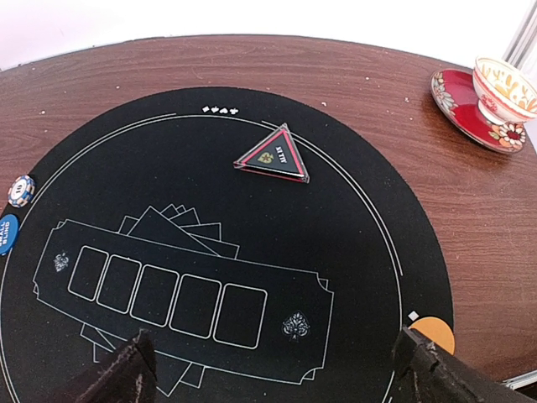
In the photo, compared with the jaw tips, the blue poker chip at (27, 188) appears higher.
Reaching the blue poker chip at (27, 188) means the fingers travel 284 mm to the left, 1 mm up and 164 mm forward.
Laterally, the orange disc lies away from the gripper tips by 125 mm to the right.
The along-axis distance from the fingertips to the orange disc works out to 67 mm.
